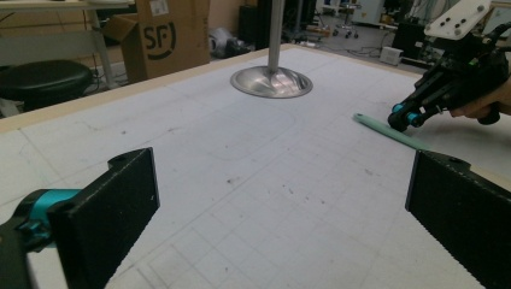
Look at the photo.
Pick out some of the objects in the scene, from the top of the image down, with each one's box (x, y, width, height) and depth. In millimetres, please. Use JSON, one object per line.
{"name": "cardboard box", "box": [102, 0, 108, 83], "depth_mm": 1593}
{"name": "metal pole stand", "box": [230, 0, 83, 99], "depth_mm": 466}
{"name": "cardboard box", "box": [306, 25, 25, 12], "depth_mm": 3589}
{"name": "black stool", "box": [0, 60, 93, 52], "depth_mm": 908}

